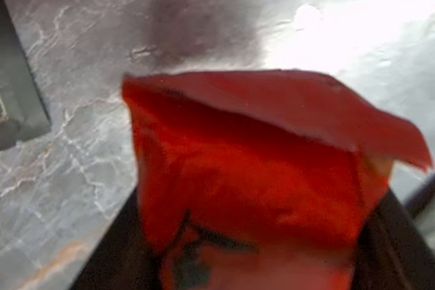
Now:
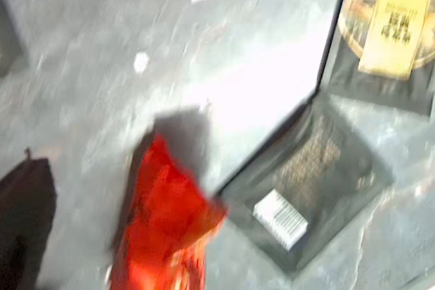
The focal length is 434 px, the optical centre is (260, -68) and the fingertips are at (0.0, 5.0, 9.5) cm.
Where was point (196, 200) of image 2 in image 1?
out of view
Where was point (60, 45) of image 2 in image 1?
[96, 97]
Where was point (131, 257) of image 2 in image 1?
out of view
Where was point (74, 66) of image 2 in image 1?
[115, 127]
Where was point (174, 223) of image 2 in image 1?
out of view
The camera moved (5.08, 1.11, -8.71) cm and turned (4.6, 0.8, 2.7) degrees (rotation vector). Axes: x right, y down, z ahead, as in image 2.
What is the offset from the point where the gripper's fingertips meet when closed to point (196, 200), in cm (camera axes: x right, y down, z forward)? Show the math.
In image 1: out of view, so can't triangulate
Depth by eye: about 21.8 cm
Right of the camera: about -3.2 cm
Down from the camera: about 12.6 cm
From the fingertips = (right, down, depth) - fingertips = (-3.2, 12.6, 21.8) - (0.0, 5.0, 9.5) = (-3.2, 7.6, 12.3) cm
Between the fingers? no
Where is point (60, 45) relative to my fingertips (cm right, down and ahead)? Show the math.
In image 1: (96, 97)
Lens distortion: small
With the camera's turn undone = (96, 97) rotated by (-4.6, -0.8, -2.7) degrees = (92, 147)
Parallax in y = 147 - 45 = 102 px
Pixels from centre = 147 - (-68) = 215 px
Depth = (focal length * move down - pixels from centre * move ahead) / parallax = (434 * 1.11 - 215 * (-8.71)) / 102 = (481.74 - (-1872.65)) / 102 = 2354.39 / 102 = 23.1 cm
Right of the camera: about -10.6 cm
Down from the camera: about 5.6 cm
From the fingertips = (right, down, depth) - fingertips = (-10.6, 5.6, 23.1) - (0.0, 5.0, 9.5) = (-10.6, 0.6, 13.6) cm
Between the fingers? no
